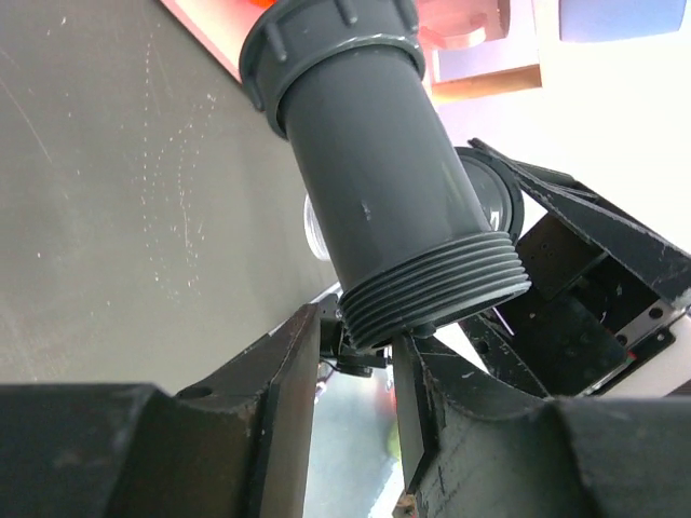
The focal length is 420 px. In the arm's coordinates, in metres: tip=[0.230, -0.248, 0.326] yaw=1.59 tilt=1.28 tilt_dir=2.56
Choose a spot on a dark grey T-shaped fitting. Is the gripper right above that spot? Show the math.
Dark grey T-shaped fitting: pixel (332, 69)
Going straight down, the gripper lands: left of the image
Offset right in the image ≈ -0.022 m (as if seen from straight overhead; perspective puts the point's pixel right of the landing spot)
Offset up in the image ≈ 0.077 m
Image right, in the arm's axes = (cos(yaw), sin(yaw)) = (cos(1.59), sin(1.59)) = (-0.019, 1.000)
Image up, in the arm's axes = (-sin(yaw), cos(yaw)) = (-1.000, -0.019)
Move = offset right · image right + offset up · image up = -0.022 · (-0.019, 1.000) + 0.077 · (-1.000, -0.019) = (-0.077, -0.023) m
New position = tip + move = (0.230, -0.248) + (-0.077, -0.023) = (0.153, -0.271) m
Length of the move = √((-0.077)² + (-0.023)²) = 0.080 m
Lined up (within 0.02 m)? 0.080 ≥ 0.02, so no
